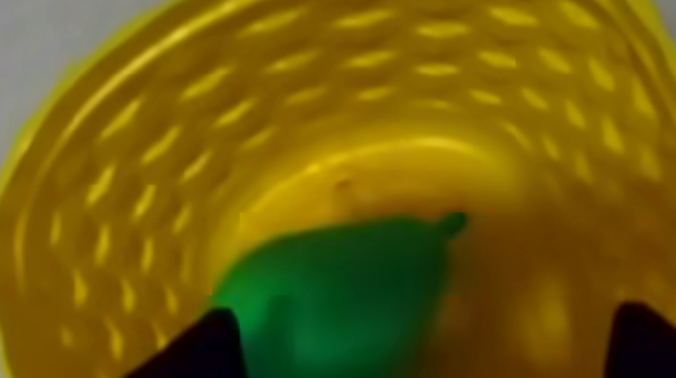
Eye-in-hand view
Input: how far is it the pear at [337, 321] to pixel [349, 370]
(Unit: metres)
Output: 0.014 meters.
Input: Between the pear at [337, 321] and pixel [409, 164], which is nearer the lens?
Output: The pear at [337, 321].
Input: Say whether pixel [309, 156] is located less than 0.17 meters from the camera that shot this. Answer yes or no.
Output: No.
